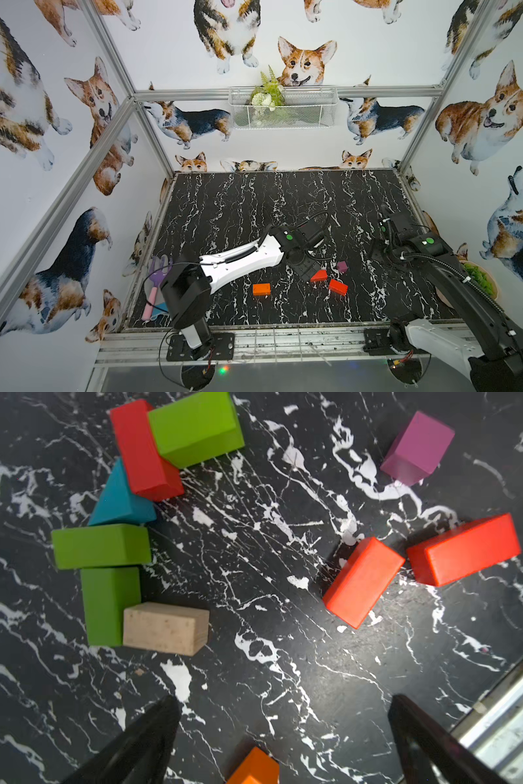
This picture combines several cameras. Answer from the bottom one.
1. Looking at the picture, what's the actual width of the purple cube at 417,448? Tell me briefly.
Approximately 32 millimetres.
2. What's the depth of the purple cube at 417,448 in this frame? Tell me briefly.
It's about 146 millimetres away.
